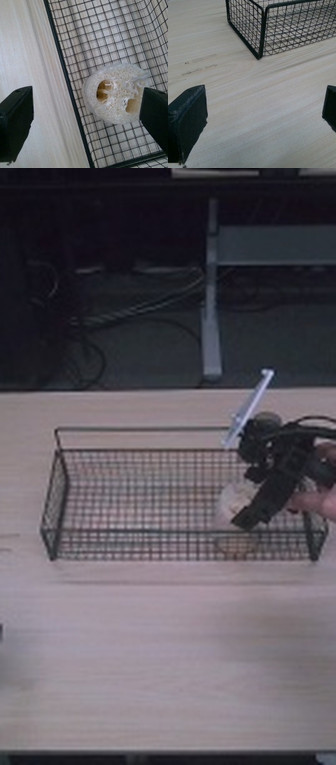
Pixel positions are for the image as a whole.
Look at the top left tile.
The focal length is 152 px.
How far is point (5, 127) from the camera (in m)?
0.065
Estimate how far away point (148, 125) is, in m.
0.090
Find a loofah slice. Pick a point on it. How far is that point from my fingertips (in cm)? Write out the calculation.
Where the fingertips would meet: pixel (83, 95), depth ≈ 11.2 cm
Loofah slice: pixel (115, 94), depth ≈ 14.8 cm
Forward = object depth - fingertip depth = 14.8 - 11.2 = 3.6 cm
Right of the fingertips ≈ 3.4 cm
Down from the fingertips ≈ 0.1 cm
Straight-line distance = sqrt(forward^2 + right^2 + down^2) = sqrt(3.6^2 + 3.4^2 + 0.1^2) = 5.0 cm
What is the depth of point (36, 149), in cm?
22.3
